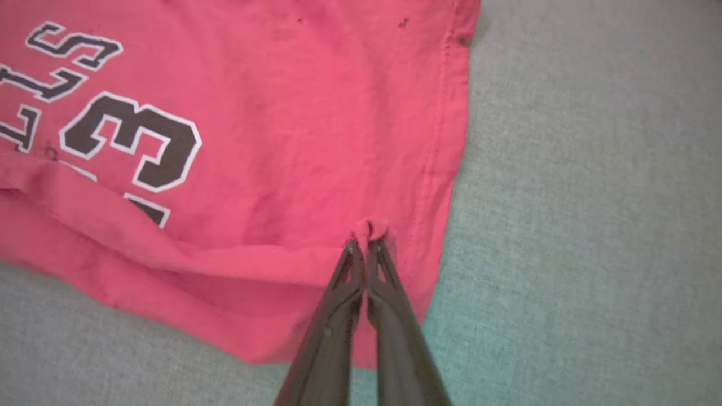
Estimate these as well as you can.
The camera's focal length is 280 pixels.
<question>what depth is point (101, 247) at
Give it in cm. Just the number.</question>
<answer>13.3</answer>
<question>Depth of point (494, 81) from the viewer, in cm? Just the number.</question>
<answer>16.1</answer>
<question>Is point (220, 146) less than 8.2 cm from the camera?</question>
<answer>No.</answer>
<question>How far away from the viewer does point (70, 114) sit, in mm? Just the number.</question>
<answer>152</answer>
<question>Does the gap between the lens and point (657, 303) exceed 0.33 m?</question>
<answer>No.</answer>
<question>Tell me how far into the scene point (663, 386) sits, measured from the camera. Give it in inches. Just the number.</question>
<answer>5.0</answer>
